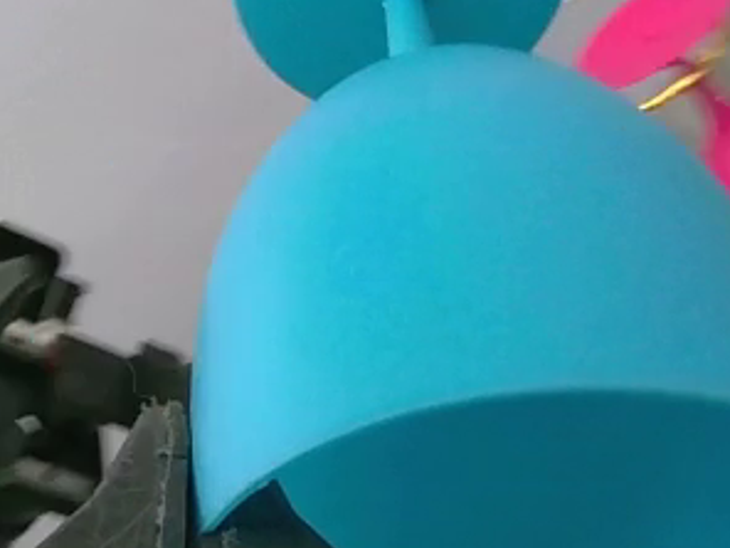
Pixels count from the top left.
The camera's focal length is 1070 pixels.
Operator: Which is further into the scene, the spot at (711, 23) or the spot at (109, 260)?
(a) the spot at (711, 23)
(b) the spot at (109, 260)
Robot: (b)
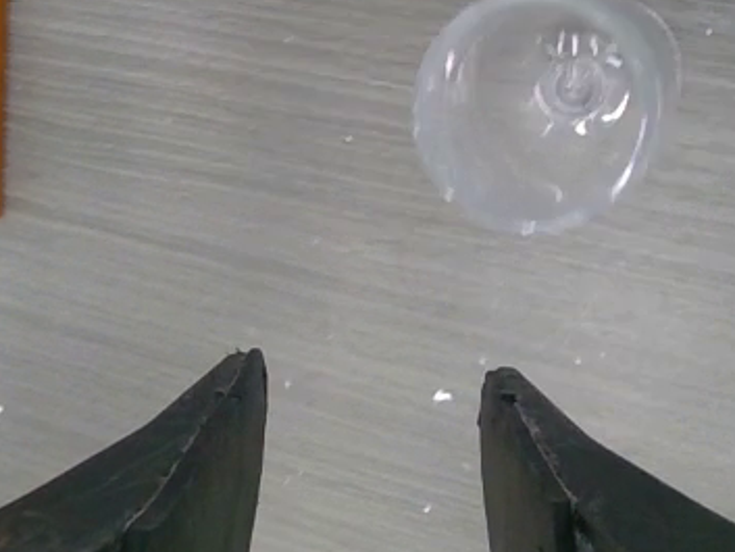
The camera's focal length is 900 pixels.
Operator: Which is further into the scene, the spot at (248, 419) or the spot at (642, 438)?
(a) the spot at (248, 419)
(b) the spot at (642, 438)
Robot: (b)
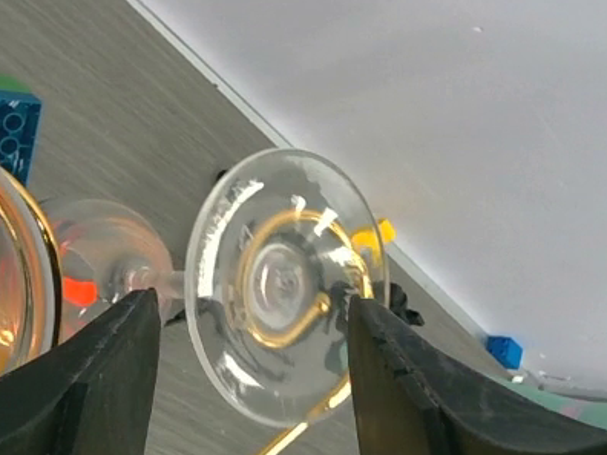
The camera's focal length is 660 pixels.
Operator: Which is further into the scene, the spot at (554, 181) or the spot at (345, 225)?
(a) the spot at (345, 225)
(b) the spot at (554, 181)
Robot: (b)
